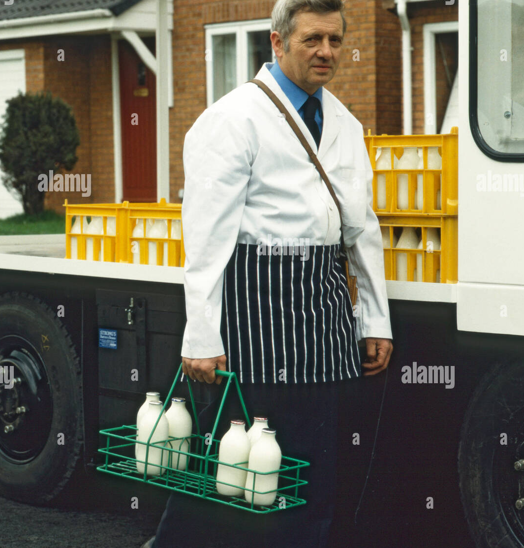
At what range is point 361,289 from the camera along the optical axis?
3.88 metres

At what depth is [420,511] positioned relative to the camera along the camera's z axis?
4.06m

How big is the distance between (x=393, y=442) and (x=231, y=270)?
92cm

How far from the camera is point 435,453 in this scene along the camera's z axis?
3.98m

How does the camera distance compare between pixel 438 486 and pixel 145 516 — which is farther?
pixel 145 516

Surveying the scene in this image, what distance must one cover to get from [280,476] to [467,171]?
1.16 m

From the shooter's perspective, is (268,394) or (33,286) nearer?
(268,394)

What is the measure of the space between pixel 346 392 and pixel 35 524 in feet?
6.27

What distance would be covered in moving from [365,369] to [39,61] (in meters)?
15.2

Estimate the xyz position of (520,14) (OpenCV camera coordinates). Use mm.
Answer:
(821, -823, 3587)

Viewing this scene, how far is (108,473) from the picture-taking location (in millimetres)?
4060

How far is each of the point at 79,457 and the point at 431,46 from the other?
10190mm

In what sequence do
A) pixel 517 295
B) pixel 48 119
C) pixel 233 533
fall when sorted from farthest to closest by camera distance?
pixel 48 119 → pixel 233 533 → pixel 517 295

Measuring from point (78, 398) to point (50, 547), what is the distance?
682mm

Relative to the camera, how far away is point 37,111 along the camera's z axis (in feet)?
53.9

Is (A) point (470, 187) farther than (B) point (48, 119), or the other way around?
(B) point (48, 119)

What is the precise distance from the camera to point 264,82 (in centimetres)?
371

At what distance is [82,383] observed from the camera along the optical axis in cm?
520

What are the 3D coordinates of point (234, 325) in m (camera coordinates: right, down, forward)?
(-0.09, 0.17, 3.68)

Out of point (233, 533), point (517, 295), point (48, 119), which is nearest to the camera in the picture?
point (517, 295)

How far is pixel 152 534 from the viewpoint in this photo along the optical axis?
5.20 meters

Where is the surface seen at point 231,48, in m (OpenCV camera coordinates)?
(-0.44, -3.28, 16.52)

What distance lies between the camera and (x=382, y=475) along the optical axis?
13.5 feet
